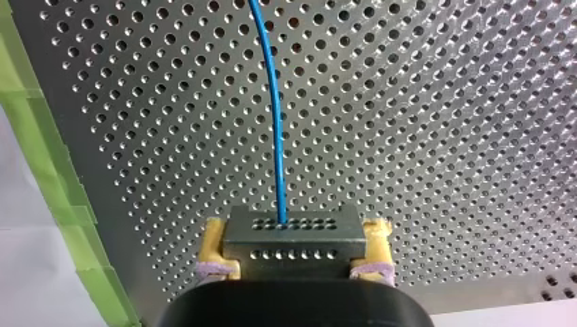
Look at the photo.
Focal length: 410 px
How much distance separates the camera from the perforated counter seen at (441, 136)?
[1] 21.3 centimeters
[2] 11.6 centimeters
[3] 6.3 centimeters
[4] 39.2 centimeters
[4] 39.2 centimeters
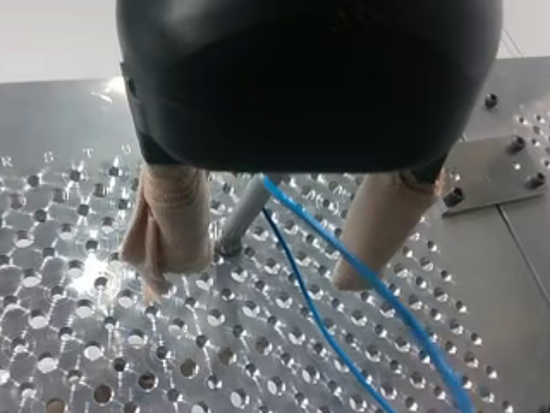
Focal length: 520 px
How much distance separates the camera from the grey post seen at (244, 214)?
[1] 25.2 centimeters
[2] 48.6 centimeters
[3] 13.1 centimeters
[1] 25.2 centimeters
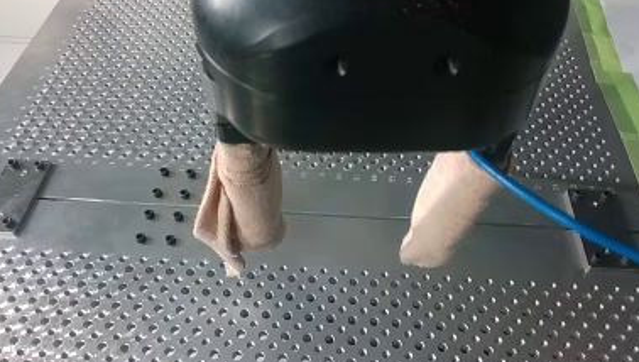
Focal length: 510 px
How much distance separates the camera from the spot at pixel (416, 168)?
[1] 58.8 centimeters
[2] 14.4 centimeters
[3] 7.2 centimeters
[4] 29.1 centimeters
[1] 58.8 centimeters
